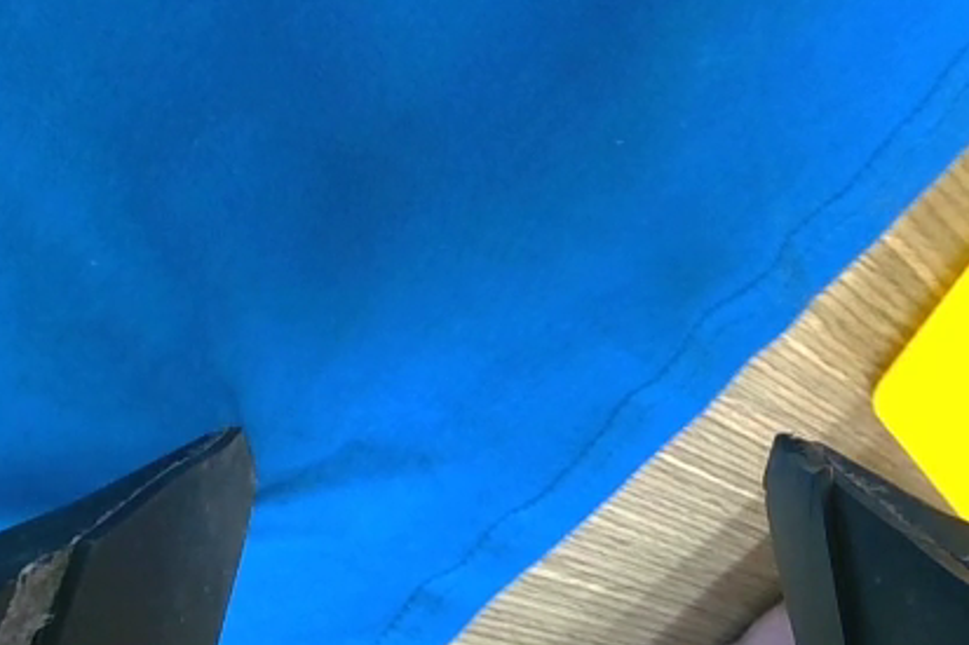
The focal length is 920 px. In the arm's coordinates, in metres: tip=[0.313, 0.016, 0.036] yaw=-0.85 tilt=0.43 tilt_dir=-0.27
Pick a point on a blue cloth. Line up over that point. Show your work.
Blue cloth: pixel (411, 130)
Spot straight below the gripper: (470, 378)
Offset right in the picture: about -0.007 m
Offset up in the picture: about 0.049 m
Picture right, in the arm's axes = (cos(yaw), sin(yaw)) = (cos(-0.85), sin(-0.85)) = (0.660, -0.751)
Picture up, in the arm's axes = (-sin(yaw), cos(yaw)) = (0.751, 0.660)
Move = offset right * picture right + offset up * picture up = -0.007 * (0.660, -0.751) + 0.049 * (0.751, 0.660) = (0.032, 0.038) m
Target = tip + move = (0.313, 0.016) + (0.032, 0.038) = (0.345, 0.054) m
Length of the move = sqrt(0.032^2 + 0.038^2) = 0.050 m
Already lined up (within 0.02 m)? 0.050 >= 0.02, so no
